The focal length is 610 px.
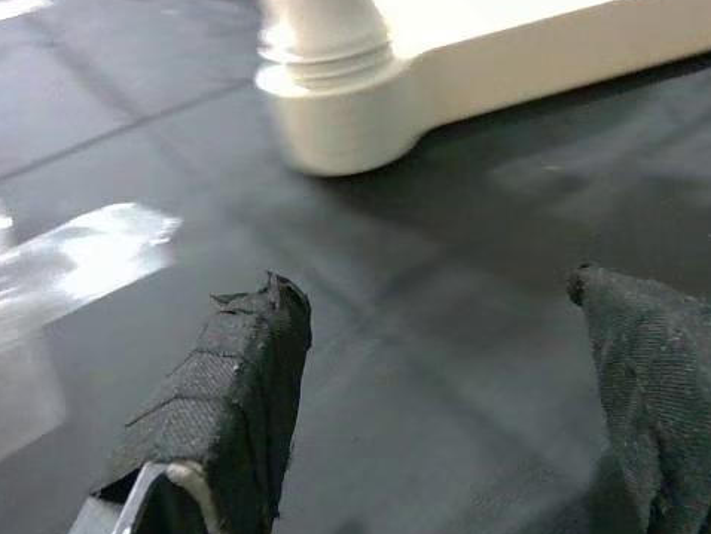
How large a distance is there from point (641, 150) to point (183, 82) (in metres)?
0.246

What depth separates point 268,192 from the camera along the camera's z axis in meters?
0.239

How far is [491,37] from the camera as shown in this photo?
0.229 m

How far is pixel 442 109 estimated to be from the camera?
0.246 metres

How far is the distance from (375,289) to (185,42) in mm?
285

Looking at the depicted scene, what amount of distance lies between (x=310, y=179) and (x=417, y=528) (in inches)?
5.76

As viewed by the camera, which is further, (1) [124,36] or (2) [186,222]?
(1) [124,36]

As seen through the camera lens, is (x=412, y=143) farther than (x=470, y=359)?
Yes

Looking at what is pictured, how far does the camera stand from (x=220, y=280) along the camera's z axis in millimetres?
204

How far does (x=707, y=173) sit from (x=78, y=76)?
35.3 cm

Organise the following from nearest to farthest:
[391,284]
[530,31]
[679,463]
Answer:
[679,463] < [391,284] < [530,31]

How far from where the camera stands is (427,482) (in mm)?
137

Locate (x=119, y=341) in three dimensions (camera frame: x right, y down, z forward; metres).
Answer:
(-0.071, 0.022, 0.191)

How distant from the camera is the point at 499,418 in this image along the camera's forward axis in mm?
144

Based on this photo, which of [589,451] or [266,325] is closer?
[266,325]

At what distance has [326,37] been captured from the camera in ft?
0.669

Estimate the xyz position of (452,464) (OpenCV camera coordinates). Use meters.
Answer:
(0.022, 0.045, 0.138)

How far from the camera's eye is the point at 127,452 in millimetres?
67

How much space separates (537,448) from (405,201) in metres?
0.106

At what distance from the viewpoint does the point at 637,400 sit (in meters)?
0.081

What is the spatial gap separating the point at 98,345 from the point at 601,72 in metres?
0.220

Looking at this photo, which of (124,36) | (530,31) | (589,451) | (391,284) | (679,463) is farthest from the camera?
(124,36)

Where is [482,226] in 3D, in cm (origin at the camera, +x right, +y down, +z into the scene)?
(4.2, -1.3, 19.8)
